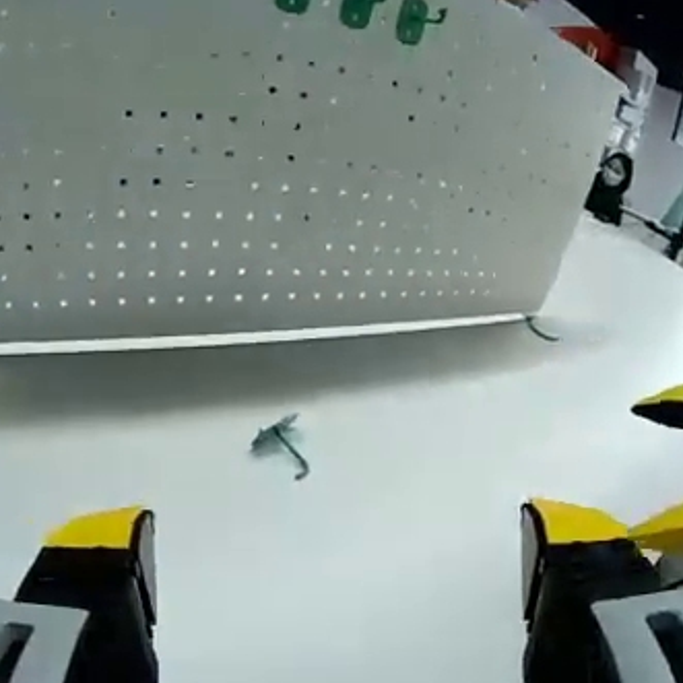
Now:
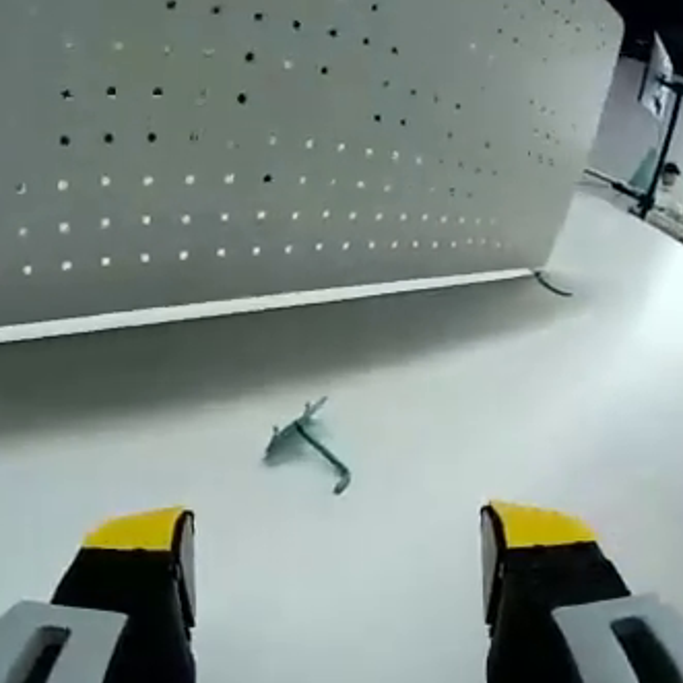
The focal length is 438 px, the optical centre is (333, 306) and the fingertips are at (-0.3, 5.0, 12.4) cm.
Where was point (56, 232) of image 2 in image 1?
[115, 277]
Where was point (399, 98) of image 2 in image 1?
[387, 177]
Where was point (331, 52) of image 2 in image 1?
[328, 143]
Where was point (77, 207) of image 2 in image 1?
[131, 261]
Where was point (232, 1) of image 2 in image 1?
[243, 110]
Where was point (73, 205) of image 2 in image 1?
[128, 259]
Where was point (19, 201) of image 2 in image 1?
[87, 253]
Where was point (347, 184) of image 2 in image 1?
[341, 247]
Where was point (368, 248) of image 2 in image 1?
[359, 297]
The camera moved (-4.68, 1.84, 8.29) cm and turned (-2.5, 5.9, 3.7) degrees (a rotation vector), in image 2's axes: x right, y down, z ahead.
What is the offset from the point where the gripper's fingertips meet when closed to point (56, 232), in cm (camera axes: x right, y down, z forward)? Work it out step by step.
Match in image 1: (115, 277)
Lens distortion: too large to triangulate
Depth by eye ≈ 21.5 cm
Right of the camera ≈ -16.1 cm
Down from the camera ≈ -4.3 cm
Offset = (right, down, depth) - fingertips = (-16.1, -4.3, 21.5) - (-0.3, 5.0, 12.4) = (-15.8, -9.3, 9.1) cm
Between the fingers? no
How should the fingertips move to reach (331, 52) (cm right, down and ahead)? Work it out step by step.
Match in image 1: (328, 143)
Lens distortion: too large to triangulate
Depth by eye ≈ 24.4 cm
Right of the camera ≈ -0.2 cm
Down from the camera ≈ -16.1 cm
Offset = (right, down, depth) - fingertips = (-0.2, -16.1, 24.4) - (-0.3, 5.0, 12.4) = (0.1, -21.1, 12.0) cm
Between the fingers? no
